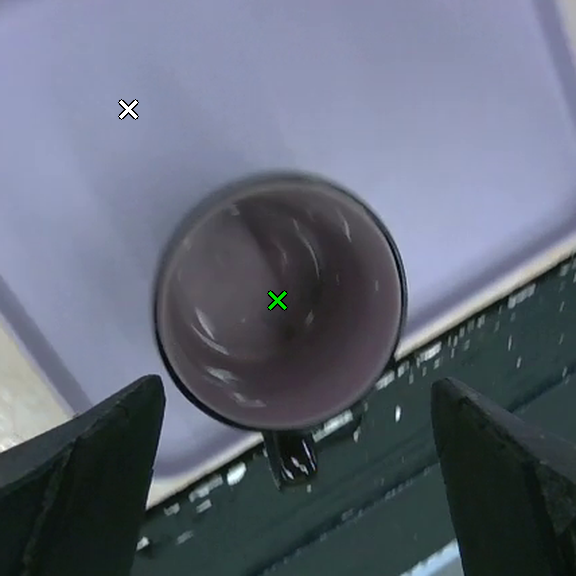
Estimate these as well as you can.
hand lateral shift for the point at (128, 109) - Left by 7.6 centimetres
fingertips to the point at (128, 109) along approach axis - 13.9 centimetres
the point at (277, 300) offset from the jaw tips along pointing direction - 9.1 centimetres
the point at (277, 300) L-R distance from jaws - Left by 1.0 centimetres
